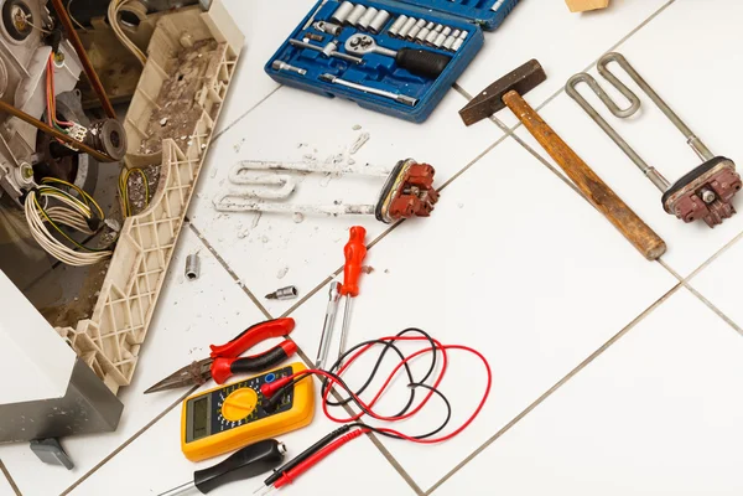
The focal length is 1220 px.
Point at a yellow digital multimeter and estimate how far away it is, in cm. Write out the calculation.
Location: (243, 414)
Endpoints: (181, 435), (313, 391)
Span in pixels = sqrt((313 - 181)^2 + (435 - 391)^2) = 139 px
True span: about 13.2 cm
Distance from the camera = focal length * true span / span in pixels = 1220 * 13.2 / 139 = 115.9 cm
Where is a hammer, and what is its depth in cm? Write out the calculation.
Location: (561, 154)
Endpoints: (494, 82), (660, 253)
Span in pixels = sqrt((660 - 494)^2 + (253 - 82)^2) = 238 px
True span: about 23.3 cm
Distance from the camera = focal length * true span / span in pixels = 1220 * 23.3 / 238 = 119.4 cm
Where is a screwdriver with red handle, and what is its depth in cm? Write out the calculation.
Location: (352, 275)
Endpoints: (341, 354), (358, 226)
Span in pixels = sqrt((358 - 341)^2 + (354 - 226)^2) = 129 px
True span: about 12.8 cm
Distance from the camera = focal length * true span / span in pixels = 1220 * 12.8 / 129 = 121.1 cm
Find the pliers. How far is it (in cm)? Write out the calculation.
Location: (232, 357)
Endpoints: (145, 393), (292, 330)
Span in pixels = sqrt((292 - 145)^2 + (393 - 330)^2) = 160 px
True span: about 15.8 cm
Distance from the camera = focal length * true span / span in pixels = 1220 * 15.8 / 160 = 120.5 cm
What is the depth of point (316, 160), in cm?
132.0
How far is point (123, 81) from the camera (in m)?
1.487
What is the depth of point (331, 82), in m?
1.351
